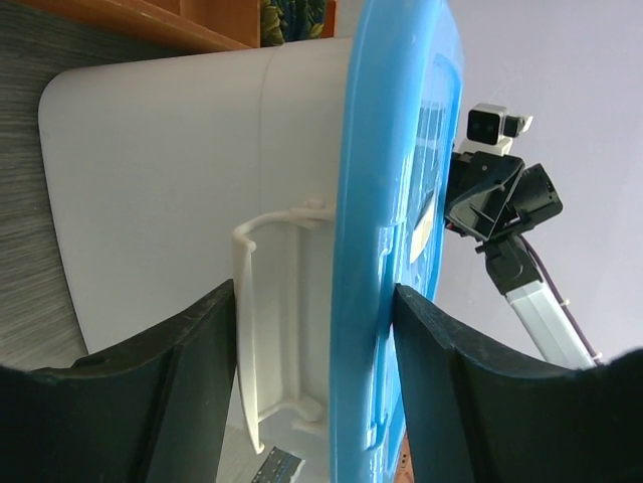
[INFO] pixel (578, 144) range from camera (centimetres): 77.1
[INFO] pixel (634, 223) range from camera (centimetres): 77.2
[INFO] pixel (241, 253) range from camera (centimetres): 13.2
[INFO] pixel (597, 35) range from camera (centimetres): 71.6
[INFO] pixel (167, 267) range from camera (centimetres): 18.1
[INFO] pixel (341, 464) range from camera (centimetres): 15.1
